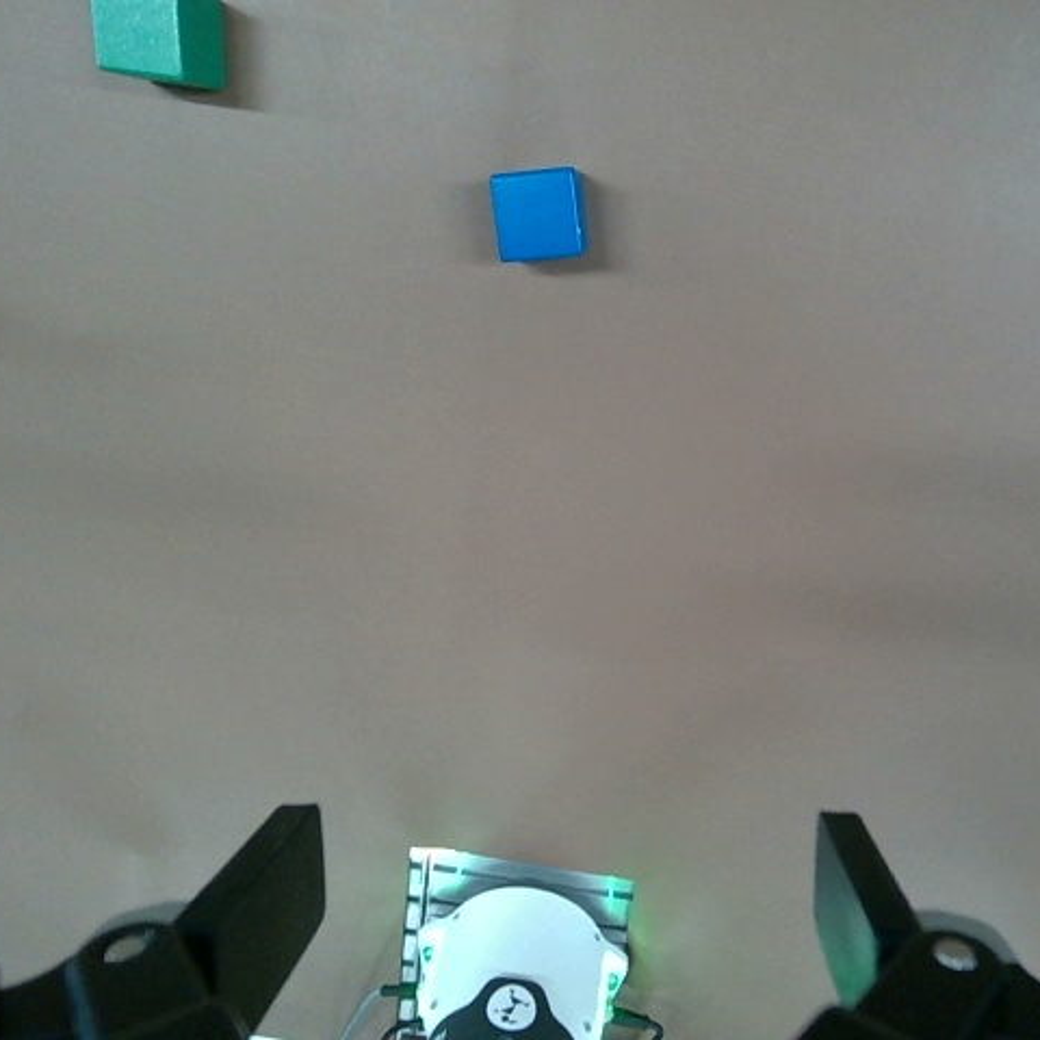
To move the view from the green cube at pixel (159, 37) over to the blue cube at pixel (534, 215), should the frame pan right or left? Right.
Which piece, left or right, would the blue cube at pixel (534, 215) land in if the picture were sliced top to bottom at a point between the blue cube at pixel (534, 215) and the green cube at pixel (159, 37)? Right.
